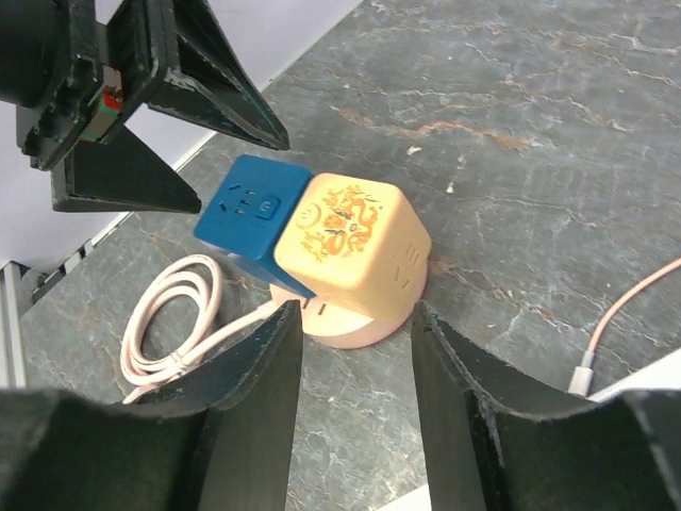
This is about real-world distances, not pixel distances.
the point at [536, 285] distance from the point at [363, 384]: 11.7 cm
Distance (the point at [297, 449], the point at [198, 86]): 20.9 cm
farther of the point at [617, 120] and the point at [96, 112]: The point at [617, 120]
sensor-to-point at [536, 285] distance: 25.5 cm
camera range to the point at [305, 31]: 46.9 cm
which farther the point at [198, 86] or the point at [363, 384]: The point at [363, 384]
